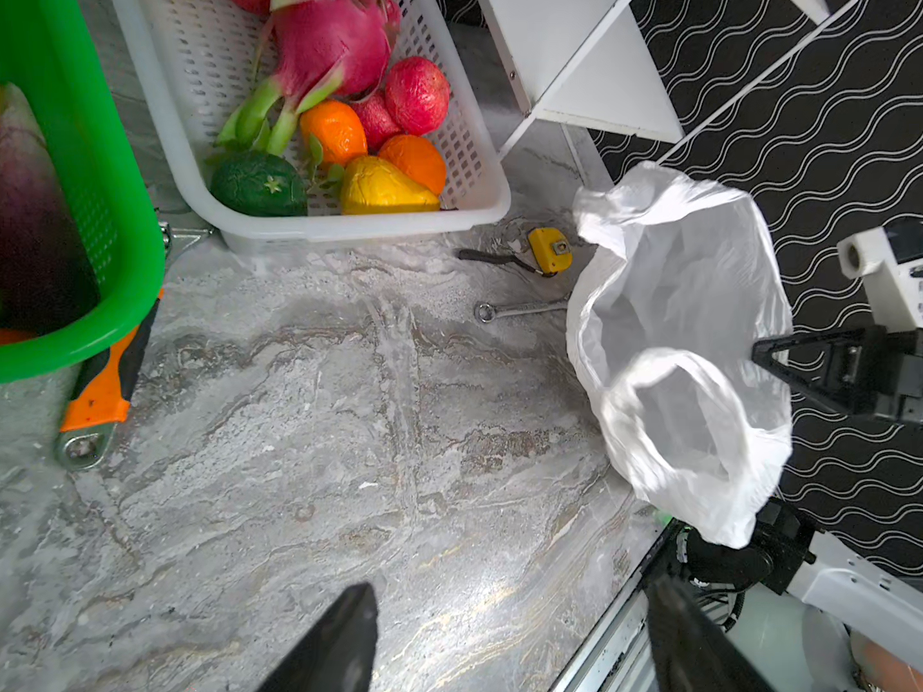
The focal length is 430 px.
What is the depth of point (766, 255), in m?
0.419
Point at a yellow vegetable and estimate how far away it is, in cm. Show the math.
Pixel: (379, 191)
Edges: (342, 185), (421, 185)
Span in pixels = 421 - 342 = 79 px
Physical span ≈ 6.6 cm
Depth = focal length × physical span / span in pixels = 430 × 6.6 / 79 = 35.9 cm
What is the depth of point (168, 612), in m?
0.271
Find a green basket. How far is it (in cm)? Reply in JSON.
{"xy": [31, 33], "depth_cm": 26.6}
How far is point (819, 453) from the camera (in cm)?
70.5
